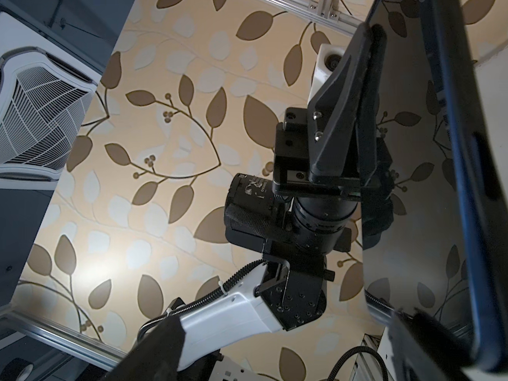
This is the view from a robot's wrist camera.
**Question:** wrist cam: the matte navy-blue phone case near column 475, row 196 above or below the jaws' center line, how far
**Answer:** 5.4 centimetres up.

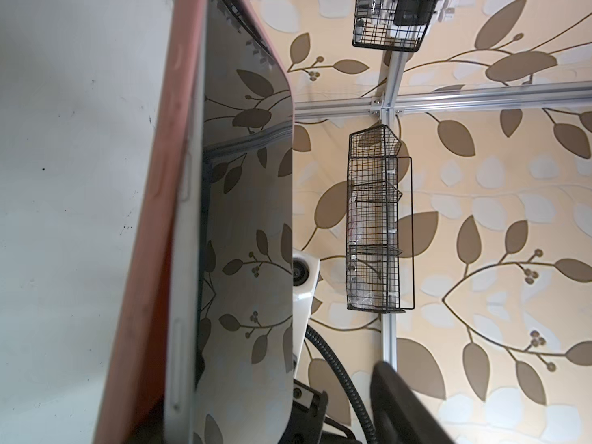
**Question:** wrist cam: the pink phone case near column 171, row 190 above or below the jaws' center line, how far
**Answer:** 6.7 centimetres up.

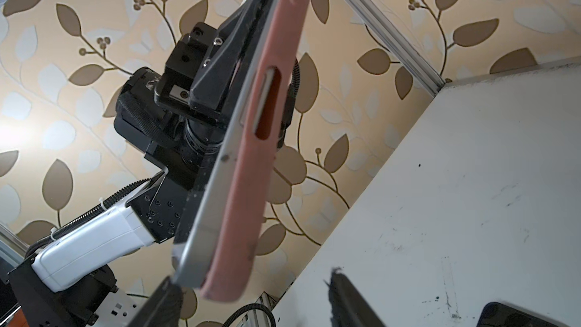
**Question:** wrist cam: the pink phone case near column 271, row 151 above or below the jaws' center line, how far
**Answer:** 4.7 centimetres up.

